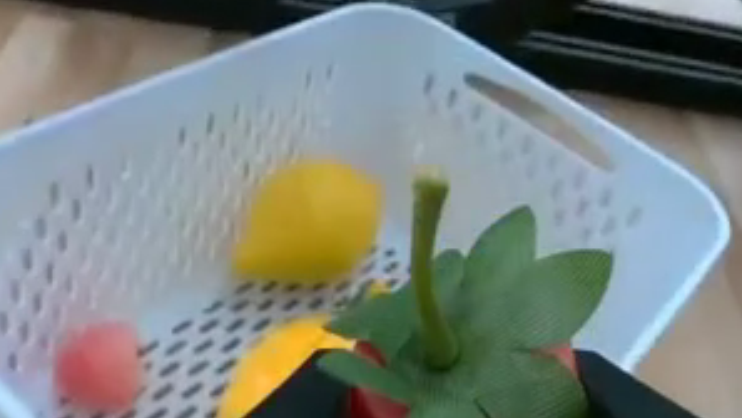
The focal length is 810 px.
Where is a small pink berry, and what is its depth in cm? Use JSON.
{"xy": [93, 364], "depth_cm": 23.9}
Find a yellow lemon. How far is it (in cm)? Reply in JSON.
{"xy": [309, 222], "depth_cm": 27.4}
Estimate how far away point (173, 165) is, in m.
0.248
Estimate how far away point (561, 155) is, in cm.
27.3
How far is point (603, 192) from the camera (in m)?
0.268
